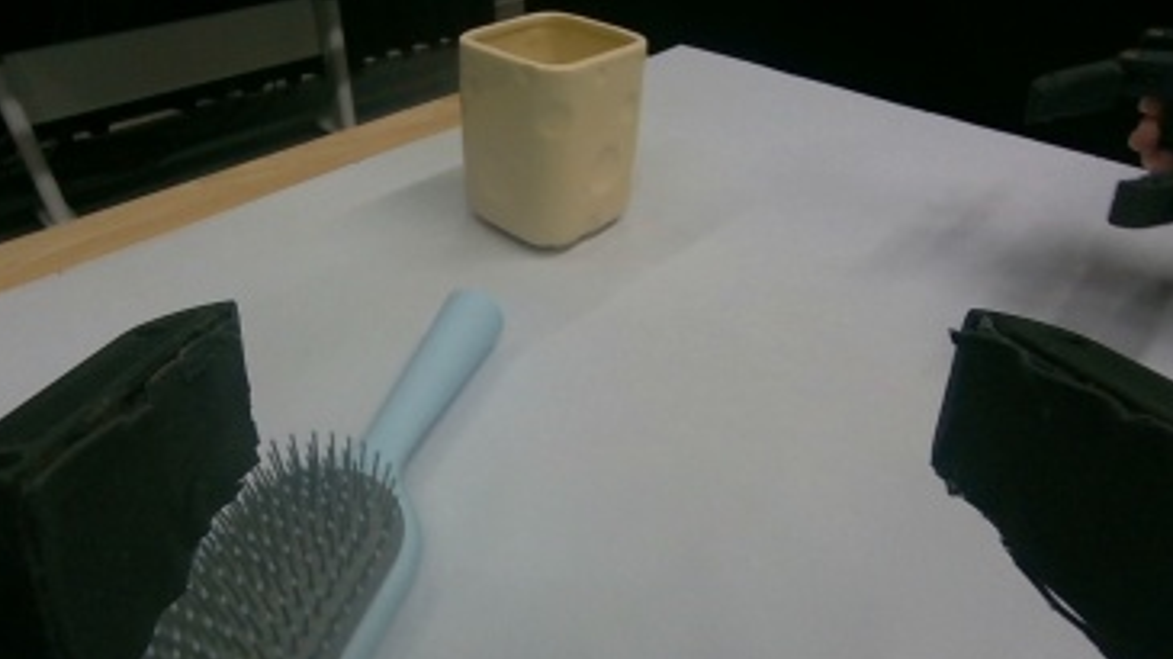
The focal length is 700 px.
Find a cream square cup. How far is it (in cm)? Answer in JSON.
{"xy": [554, 126], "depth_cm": 35.9}
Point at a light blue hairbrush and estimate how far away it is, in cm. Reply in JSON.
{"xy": [329, 525], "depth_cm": 22.7}
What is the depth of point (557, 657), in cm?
22.5
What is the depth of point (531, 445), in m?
0.296
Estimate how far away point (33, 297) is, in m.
0.376
